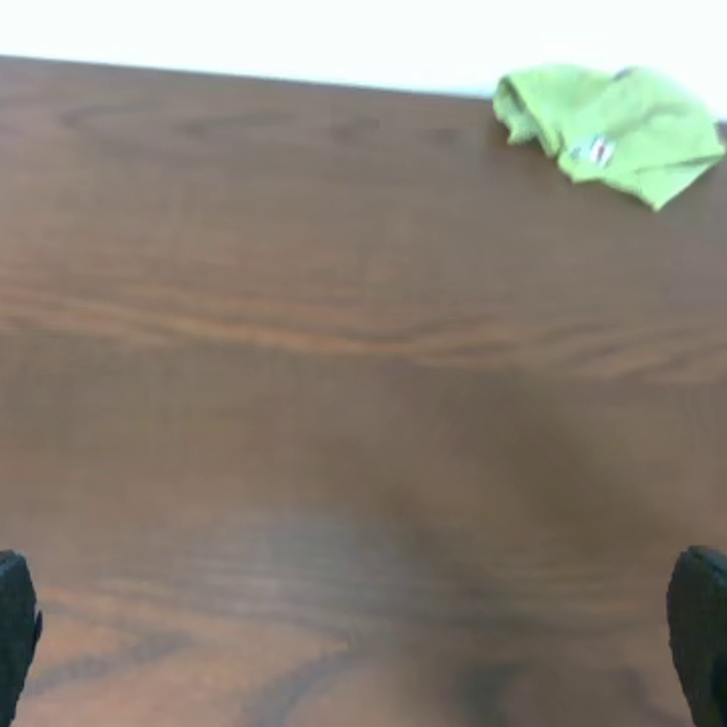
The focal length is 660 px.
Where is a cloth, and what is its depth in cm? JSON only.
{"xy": [627, 132], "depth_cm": 55.7}
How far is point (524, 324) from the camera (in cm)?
45.4
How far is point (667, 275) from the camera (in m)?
0.499
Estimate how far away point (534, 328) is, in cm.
45.2
